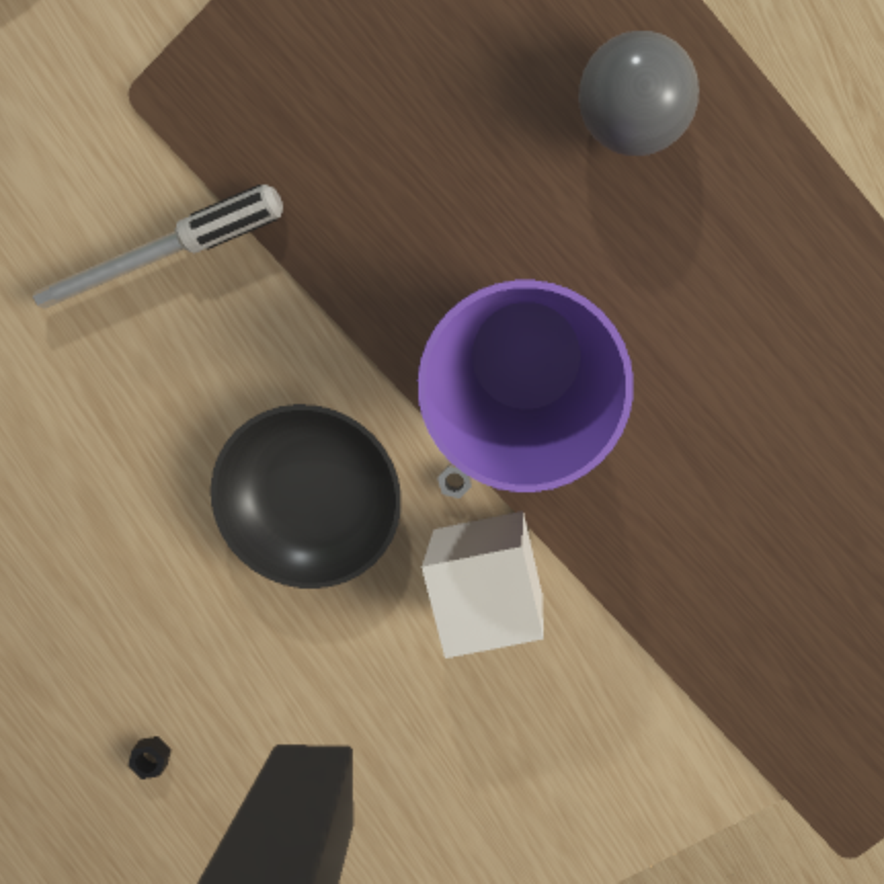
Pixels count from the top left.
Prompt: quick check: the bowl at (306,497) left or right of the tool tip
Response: left

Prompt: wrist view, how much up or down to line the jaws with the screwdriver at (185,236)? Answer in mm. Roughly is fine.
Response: 77 up

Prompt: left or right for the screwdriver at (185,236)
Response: left

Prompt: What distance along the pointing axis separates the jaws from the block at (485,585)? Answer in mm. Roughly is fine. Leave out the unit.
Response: 298

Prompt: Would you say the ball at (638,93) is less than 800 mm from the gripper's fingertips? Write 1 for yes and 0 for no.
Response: 1

